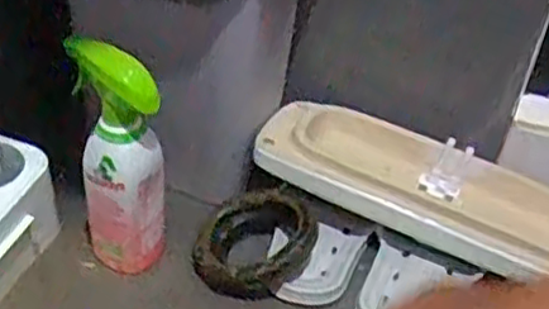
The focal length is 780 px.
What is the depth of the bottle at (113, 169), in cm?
71.7
